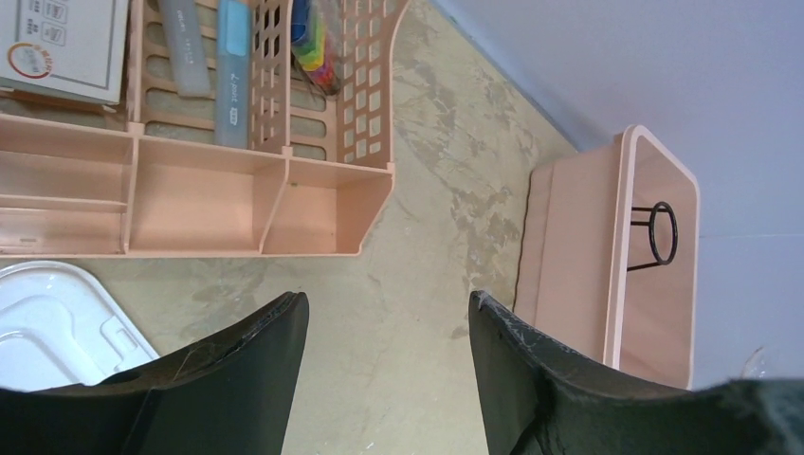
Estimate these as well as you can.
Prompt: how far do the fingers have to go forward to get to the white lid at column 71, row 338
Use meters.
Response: 0.034 m

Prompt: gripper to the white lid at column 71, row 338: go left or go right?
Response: left

